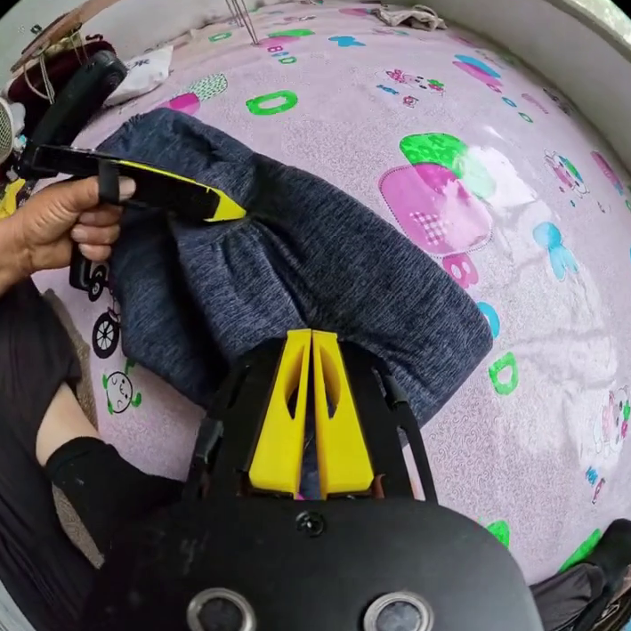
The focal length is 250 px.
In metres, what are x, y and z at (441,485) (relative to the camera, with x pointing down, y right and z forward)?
(0.218, 0.166, 0.252)

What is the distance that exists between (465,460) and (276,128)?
644 millimetres

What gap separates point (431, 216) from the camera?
34.9cm

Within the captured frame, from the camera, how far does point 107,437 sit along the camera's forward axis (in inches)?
11.02

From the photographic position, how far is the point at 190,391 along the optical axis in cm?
24.1

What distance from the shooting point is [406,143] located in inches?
15.46

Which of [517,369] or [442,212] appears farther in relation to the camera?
[442,212]

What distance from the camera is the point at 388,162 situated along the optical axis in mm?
379

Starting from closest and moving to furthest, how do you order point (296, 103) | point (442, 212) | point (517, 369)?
point (517, 369) → point (442, 212) → point (296, 103)

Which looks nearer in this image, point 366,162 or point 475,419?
point 475,419

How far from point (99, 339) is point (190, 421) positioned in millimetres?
225

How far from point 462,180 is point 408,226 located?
0.568 feet

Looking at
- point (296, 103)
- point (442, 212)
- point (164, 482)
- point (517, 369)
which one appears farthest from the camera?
point (296, 103)

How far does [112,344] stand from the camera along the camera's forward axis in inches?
12.52

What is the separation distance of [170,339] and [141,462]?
0.210 metres

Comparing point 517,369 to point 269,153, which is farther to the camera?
point 269,153

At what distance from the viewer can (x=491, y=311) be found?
1.013 feet

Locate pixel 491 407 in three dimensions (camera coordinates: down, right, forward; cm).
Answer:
(12.2, 24.2, 27.6)

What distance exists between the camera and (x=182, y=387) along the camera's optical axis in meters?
0.241

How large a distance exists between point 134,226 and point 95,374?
24.7 cm

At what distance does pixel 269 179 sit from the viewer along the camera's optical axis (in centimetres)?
26.7

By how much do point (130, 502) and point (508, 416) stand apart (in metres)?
0.509

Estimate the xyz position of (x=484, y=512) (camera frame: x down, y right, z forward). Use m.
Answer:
(0.276, 0.245, 0.235)
